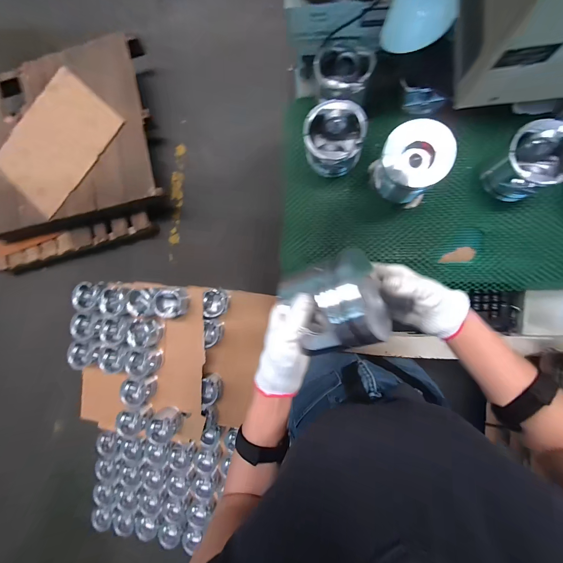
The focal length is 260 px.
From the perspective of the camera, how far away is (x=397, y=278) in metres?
0.302

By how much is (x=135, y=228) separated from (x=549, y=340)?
5.591ft

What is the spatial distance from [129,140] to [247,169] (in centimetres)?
90.6

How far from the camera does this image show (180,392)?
3.982ft

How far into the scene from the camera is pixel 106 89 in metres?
1.317

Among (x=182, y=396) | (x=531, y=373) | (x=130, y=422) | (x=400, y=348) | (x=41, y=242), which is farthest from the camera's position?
(x=41, y=242)

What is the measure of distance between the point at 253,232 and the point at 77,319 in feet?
4.608

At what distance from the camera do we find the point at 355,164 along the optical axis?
0.580m

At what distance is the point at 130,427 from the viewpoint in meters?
1.073

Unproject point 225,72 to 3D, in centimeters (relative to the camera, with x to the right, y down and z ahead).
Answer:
(-34.8, -129.9, 163.5)

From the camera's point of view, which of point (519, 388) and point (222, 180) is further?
point (222, 180)

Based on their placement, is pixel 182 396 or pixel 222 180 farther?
pixel 222 180

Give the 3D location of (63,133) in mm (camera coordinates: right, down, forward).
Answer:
(-1045, -708, 1260)

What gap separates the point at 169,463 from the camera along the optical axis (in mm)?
1256

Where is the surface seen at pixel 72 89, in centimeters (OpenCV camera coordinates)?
(-101.3, -93.2, 127.1)

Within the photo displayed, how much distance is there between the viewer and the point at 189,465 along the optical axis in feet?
4.094

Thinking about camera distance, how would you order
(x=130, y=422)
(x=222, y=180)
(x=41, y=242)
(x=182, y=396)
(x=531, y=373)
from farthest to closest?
(x=222, y=180) → (x=41, y=242) → (x=182, y=396) → (x=130, y=422) → (x=531, y=373)

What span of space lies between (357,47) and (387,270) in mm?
474

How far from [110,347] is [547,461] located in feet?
4.215

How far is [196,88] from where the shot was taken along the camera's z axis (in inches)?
61.00

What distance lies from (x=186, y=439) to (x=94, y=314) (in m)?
0.702

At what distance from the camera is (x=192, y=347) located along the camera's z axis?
4.063 feet

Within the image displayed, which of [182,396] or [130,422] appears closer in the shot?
[130,422]
